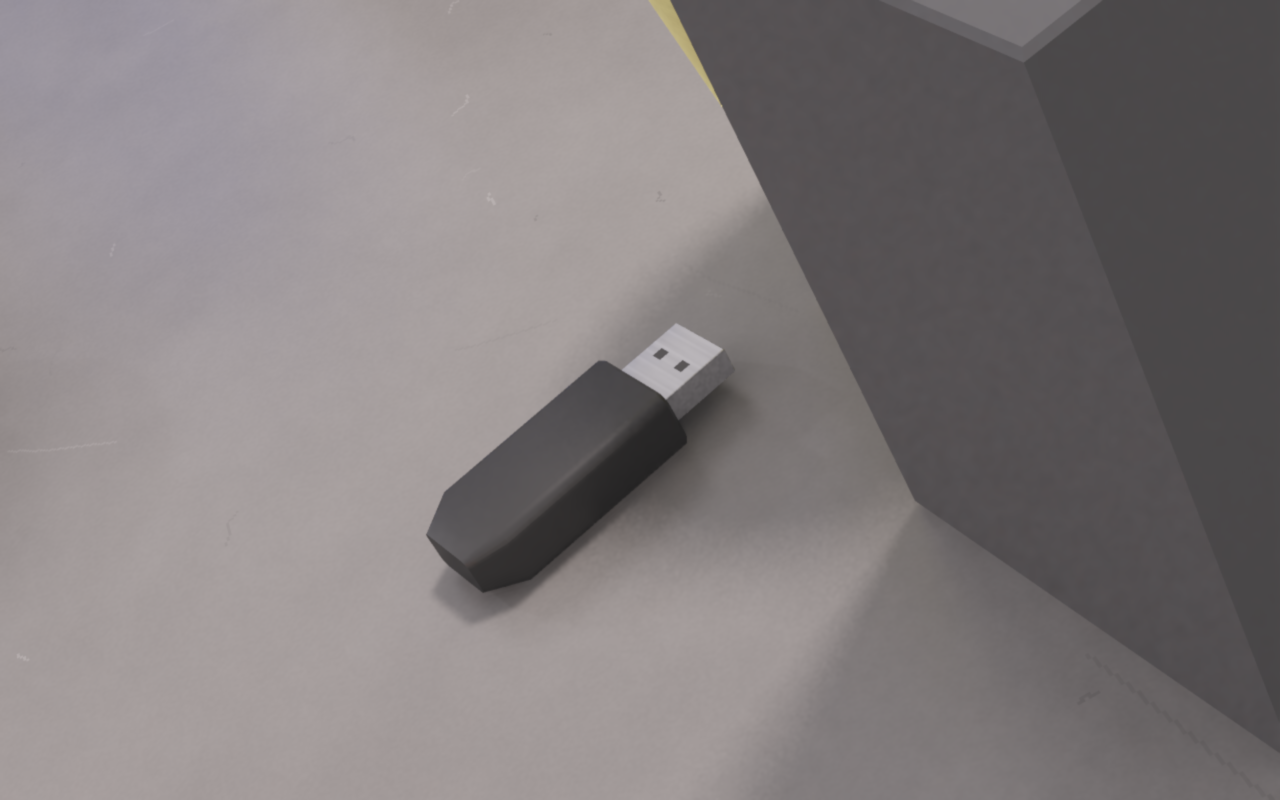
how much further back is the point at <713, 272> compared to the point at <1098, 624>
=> 84 millimetres
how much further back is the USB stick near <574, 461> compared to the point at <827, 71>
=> 93 millimetres
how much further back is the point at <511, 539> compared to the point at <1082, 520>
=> 63 millimetres
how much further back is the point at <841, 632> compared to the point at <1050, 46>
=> 100 millimetres
